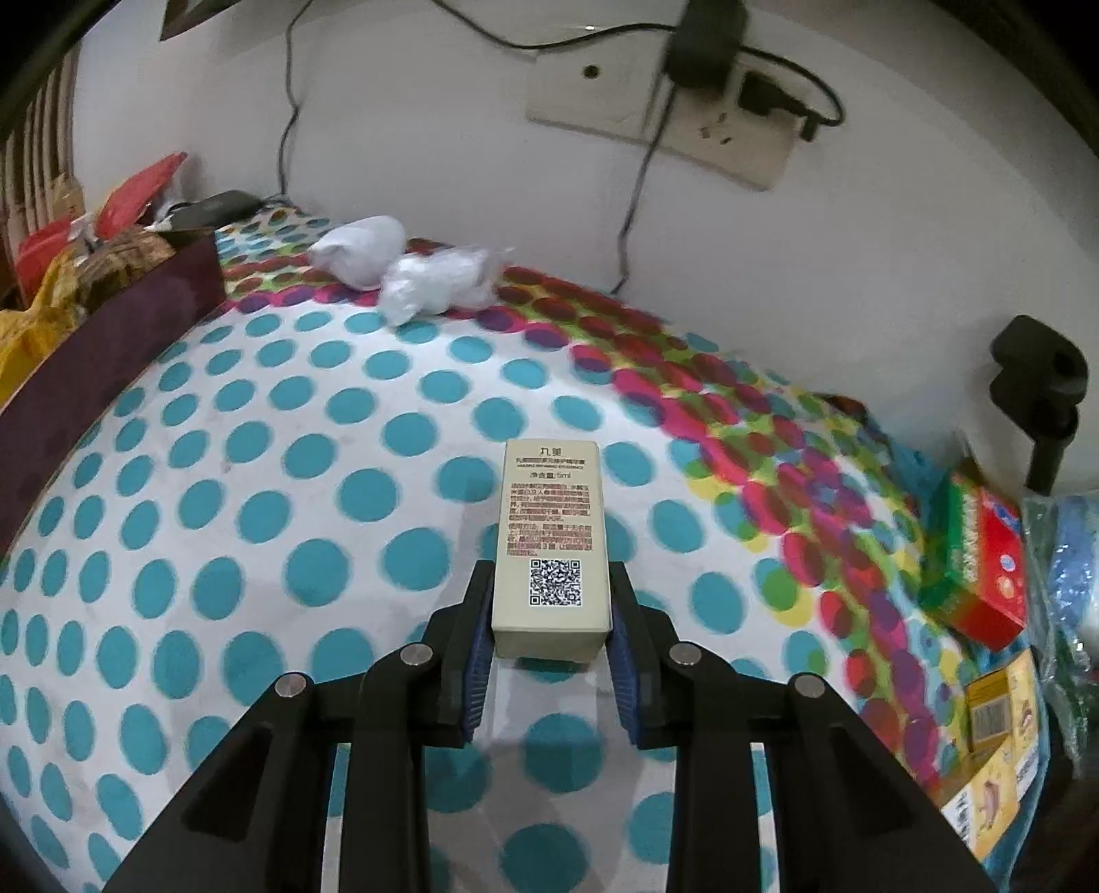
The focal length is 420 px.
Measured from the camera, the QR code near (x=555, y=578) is 10.3 cm away.
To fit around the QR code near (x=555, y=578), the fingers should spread 1.3 cm.
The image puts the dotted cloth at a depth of 13.7 cm.
